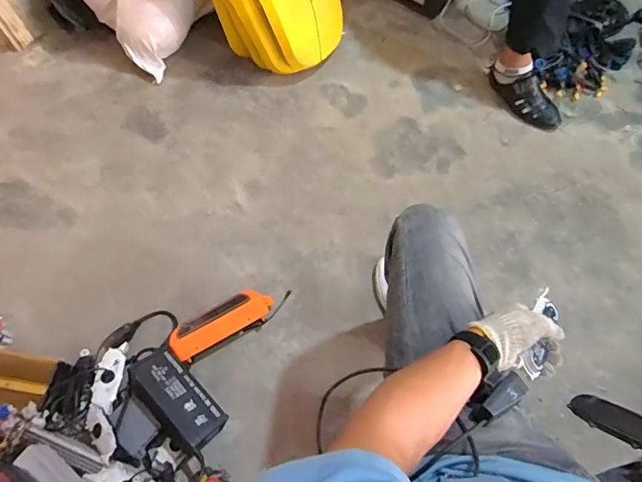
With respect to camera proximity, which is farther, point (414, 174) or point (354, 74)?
point (354, 74)

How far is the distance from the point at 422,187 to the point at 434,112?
10.66 inches

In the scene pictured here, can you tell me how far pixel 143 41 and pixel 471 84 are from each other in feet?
3.38

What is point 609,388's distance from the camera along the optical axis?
1015mm

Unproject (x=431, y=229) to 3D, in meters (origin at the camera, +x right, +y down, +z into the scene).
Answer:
(0.158, -0.016, 0.642)

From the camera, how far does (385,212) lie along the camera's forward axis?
4.031 ft

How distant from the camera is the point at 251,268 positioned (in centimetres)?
112.1

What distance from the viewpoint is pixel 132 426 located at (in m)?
0.92

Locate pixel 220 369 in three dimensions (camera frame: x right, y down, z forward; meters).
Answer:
(-0.225, 0.288, 1.011)

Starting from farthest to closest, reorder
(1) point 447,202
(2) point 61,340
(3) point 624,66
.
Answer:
(3) point 624,66 > (1) point 447,202 > (2) point 61,340

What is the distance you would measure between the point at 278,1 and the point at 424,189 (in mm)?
648

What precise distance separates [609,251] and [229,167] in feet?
3.37

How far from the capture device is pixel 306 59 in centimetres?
136.7

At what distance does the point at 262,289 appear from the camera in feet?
3.62

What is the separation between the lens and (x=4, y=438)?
0.84 metres

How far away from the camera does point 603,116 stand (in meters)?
1.41

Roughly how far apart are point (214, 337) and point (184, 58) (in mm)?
924

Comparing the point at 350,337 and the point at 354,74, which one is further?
the point at 354,74

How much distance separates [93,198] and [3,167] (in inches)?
10.70

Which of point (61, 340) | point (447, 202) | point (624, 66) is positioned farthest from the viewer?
point (624, 66)

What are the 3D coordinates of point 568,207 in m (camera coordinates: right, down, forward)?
(0.671, -0.092, 1.226)

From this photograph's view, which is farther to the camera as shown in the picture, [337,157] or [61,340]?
[337,157]

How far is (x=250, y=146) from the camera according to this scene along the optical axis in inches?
50.97
